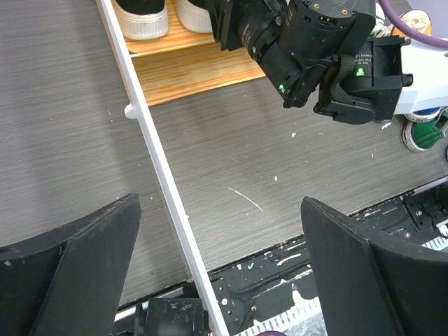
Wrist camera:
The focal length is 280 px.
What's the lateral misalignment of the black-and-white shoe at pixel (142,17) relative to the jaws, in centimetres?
10.7 to the left

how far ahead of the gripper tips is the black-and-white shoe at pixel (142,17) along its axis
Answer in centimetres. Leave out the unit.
30.1

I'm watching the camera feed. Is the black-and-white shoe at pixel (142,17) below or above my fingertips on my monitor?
above

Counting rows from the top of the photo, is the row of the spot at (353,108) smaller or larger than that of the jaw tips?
smaller

